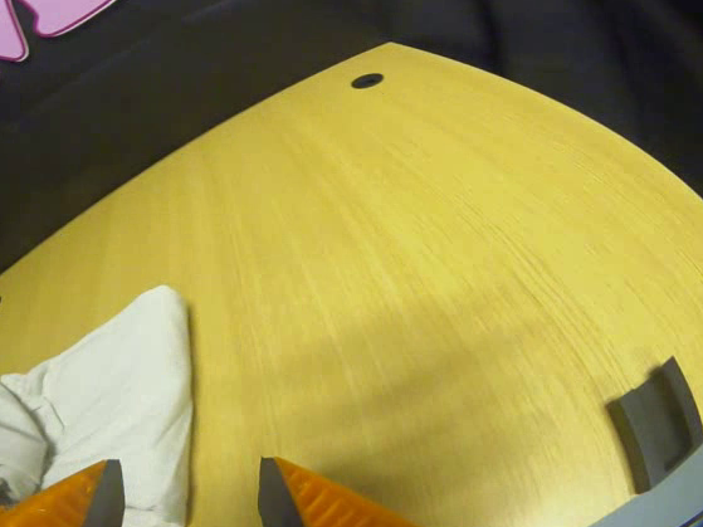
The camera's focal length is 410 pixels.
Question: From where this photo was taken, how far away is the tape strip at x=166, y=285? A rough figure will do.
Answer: I can't tell, because I don't see any tape strip.

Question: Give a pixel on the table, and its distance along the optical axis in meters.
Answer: x=445, y=310, 0.28 meters

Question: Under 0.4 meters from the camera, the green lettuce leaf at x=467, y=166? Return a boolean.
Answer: I don't see any green lettuce leaf in this image.

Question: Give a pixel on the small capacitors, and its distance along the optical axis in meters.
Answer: No small capacitors in view, so I can't say.

